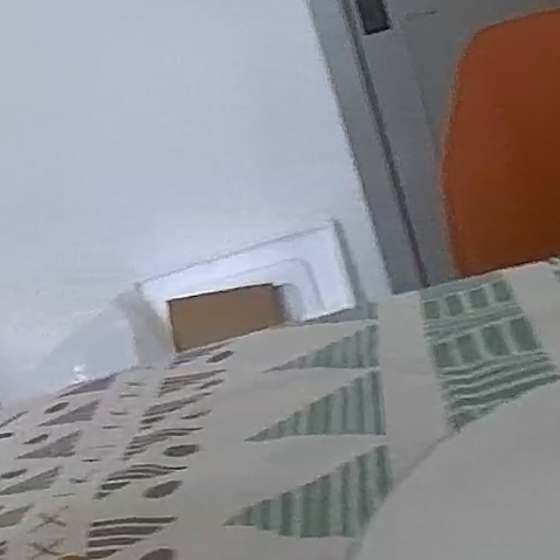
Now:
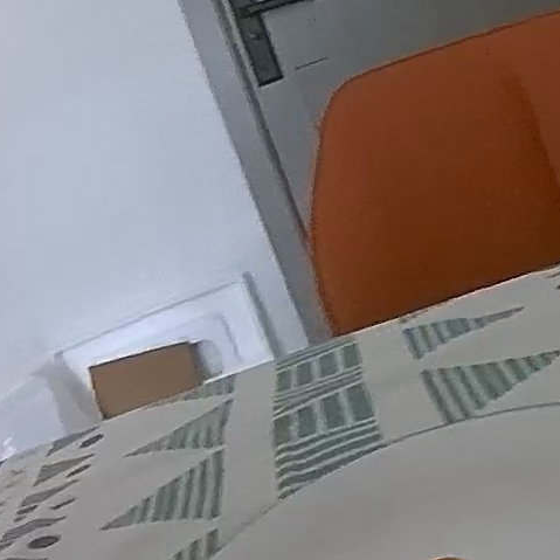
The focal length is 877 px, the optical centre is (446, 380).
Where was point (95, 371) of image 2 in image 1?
[173, 305]
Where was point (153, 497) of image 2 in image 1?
[304, 412]
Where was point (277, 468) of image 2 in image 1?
[444, 390]
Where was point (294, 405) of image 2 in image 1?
[450, 332]
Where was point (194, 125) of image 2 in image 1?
[295, 68]
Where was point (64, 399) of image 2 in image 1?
[141, 330]
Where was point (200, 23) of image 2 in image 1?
out of view
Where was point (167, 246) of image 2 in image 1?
[258, 186]
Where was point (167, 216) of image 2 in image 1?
[260, 156]
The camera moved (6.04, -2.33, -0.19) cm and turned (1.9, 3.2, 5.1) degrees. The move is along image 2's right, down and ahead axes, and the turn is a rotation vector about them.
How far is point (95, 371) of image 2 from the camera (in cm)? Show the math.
Match in image 1: (173, 305)
Lens distortion: too large to triangulate
Estimated depth ≈ 177.7 cm
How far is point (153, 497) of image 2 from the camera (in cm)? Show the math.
Match in image 1: (304, 412)
Lens distortion: too large to triangulate
Estimated depth ≈ 45.3 cm
